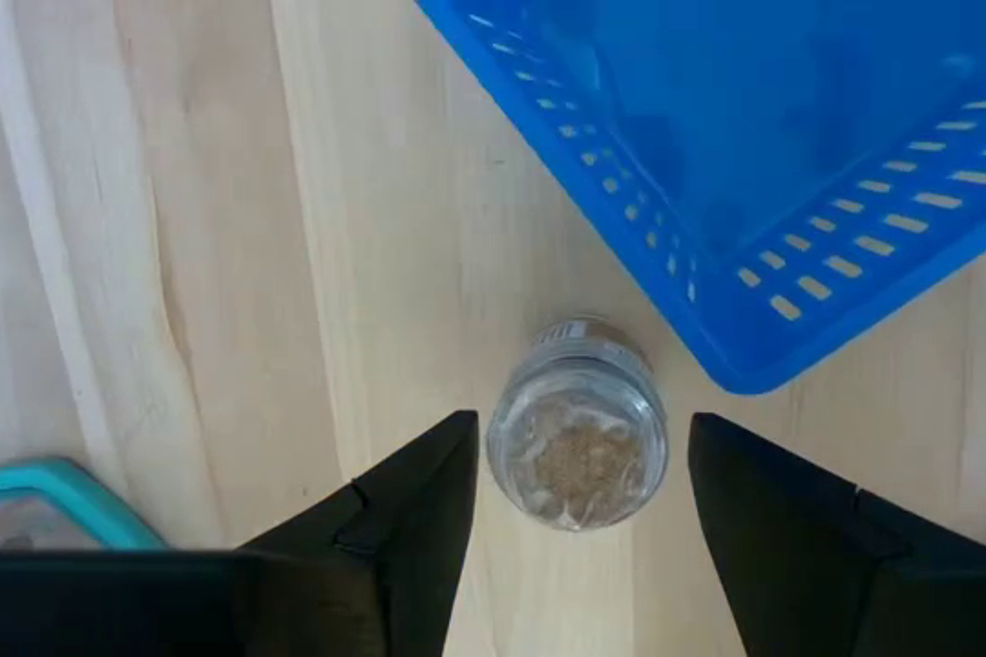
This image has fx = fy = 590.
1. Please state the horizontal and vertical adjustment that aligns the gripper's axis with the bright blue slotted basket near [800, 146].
right 0.061 m; up 0.049 m
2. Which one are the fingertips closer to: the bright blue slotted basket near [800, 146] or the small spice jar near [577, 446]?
the small spice jar
